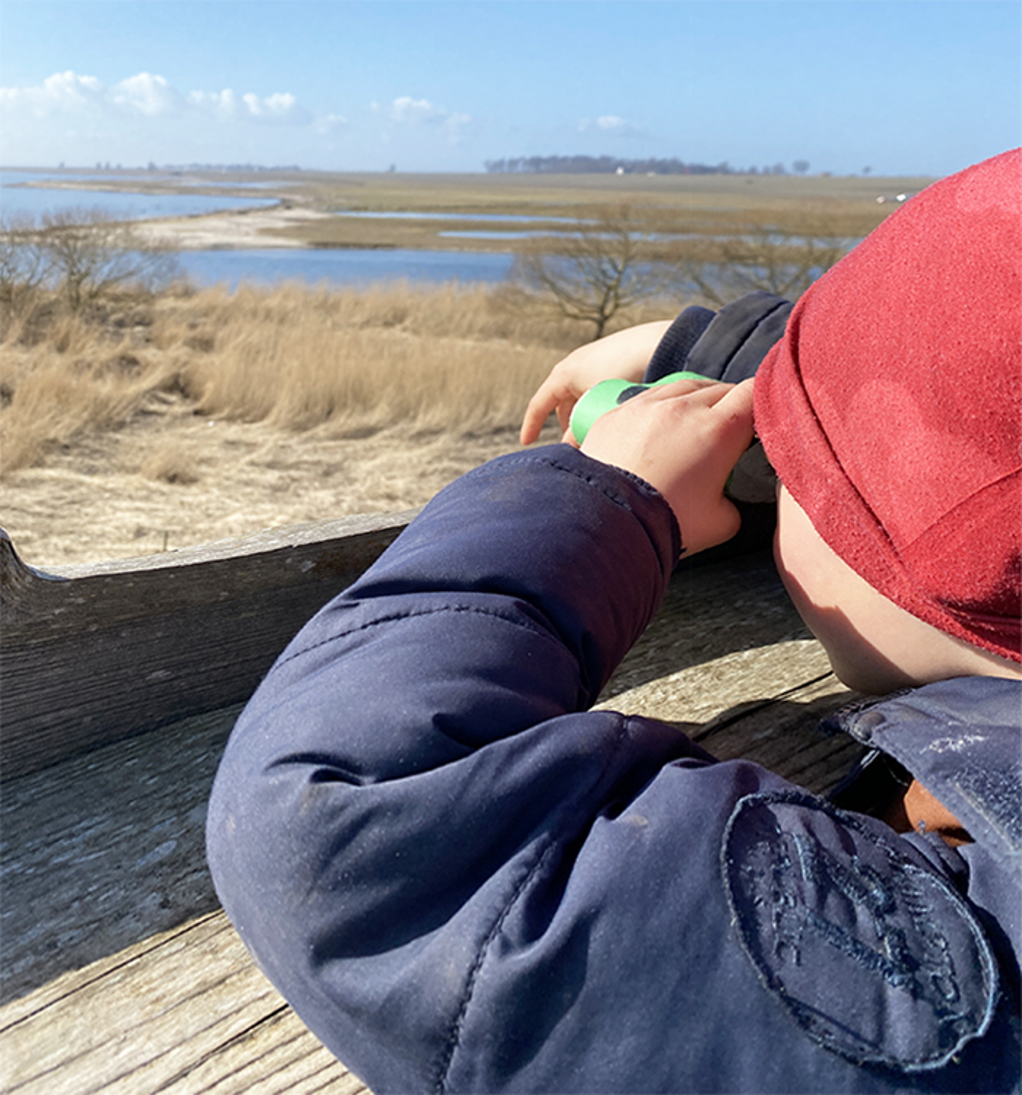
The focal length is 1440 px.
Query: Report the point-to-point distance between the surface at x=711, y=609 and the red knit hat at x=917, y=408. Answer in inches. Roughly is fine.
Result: The segment joining the surface at x=711, y=609 and the red knit hat at x=917, y=408 has a length of 5 in.
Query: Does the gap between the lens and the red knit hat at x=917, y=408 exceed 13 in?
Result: Yes
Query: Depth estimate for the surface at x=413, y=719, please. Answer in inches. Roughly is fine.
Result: From the lens, the surface at x=413, y=719 is about 23 in away.
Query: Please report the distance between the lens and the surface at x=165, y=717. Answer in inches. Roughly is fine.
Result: From the lens, the surface at x=165, y=717 is about 24 in away.
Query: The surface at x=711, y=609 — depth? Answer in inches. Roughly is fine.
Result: The z-distance from the camera to the surface at x=711, y=609 is 25 in.
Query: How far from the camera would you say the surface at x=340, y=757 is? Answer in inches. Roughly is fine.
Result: The distance from the camera to the surface at x=340, y=757 comes out to 23 in.
